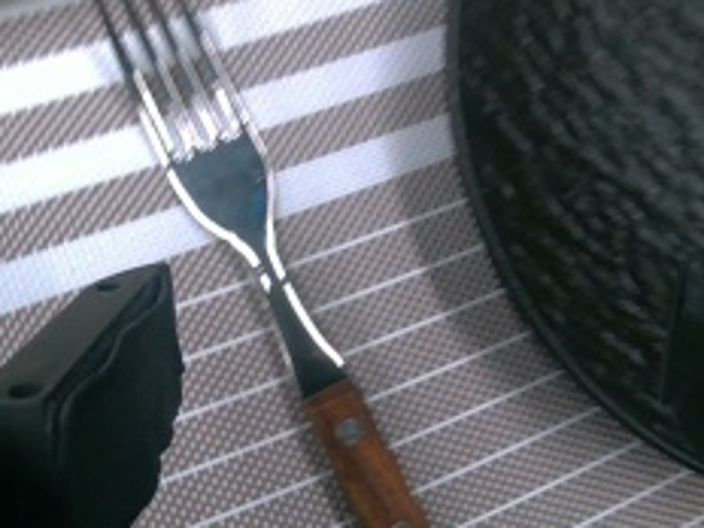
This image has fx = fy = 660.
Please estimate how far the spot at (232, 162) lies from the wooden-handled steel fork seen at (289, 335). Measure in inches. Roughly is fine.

2 inches

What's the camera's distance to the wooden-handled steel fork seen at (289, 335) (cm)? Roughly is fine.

16 centimetres

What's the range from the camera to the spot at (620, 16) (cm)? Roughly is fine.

17 centimetres

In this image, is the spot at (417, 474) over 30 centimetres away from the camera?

no

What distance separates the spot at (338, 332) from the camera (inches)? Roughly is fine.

7 inches

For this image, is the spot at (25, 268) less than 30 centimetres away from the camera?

yes

